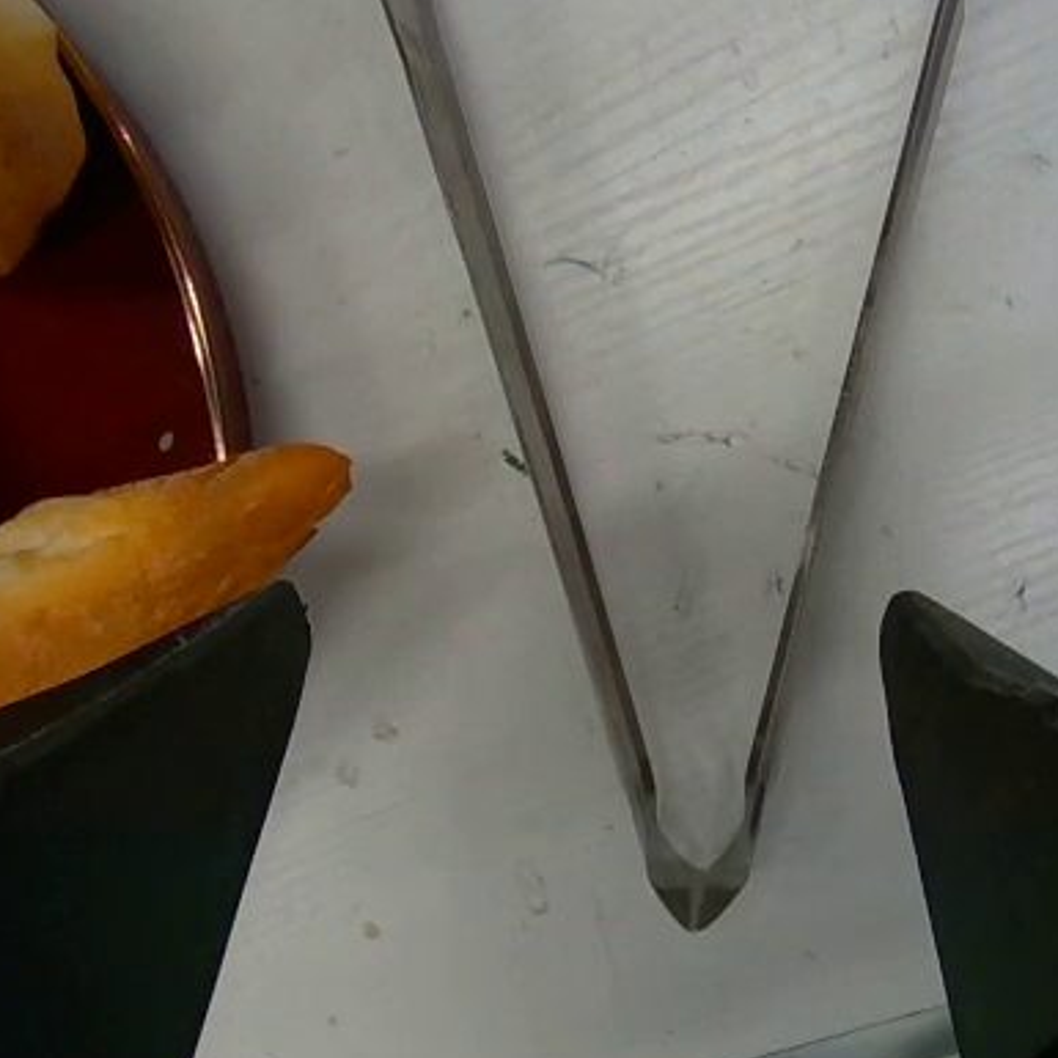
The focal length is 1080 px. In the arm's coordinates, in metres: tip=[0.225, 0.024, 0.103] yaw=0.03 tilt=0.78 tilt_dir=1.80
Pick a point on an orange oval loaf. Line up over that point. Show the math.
Orange oval loaf: at (89, 578)
Where the gripper would land: (686, 522)
Offset right in the picture ≈ -0.094 m
Offset up in the picture ≈ -0.003 m
Picture right, in the arm's axes = (cos(yaw), sin(yaw)) = (cos(0.03), sin(0.03)) = (1.000, 0.030)
Picture up, in the arm's axes = (-sin(yaw), cos(yaw)) = (-0.030, 1.000)
Move = offset right * picture right + offset up * picture up = -0.094 * (1.000, 0.030) + (-0.003) * (-0.030, 1.000) = (-0.094, -0.006) m
Target = tip + move = (0.225, 0.024) + (-0.094, -0.006) = (0.131, 0.018) m
Distance to move = sqrt((-0.094)^2 + (-0.006)^2) = 0.094 m
Lined up to begin with (within 0.02 m)? 0.094 >= 0.02, so no
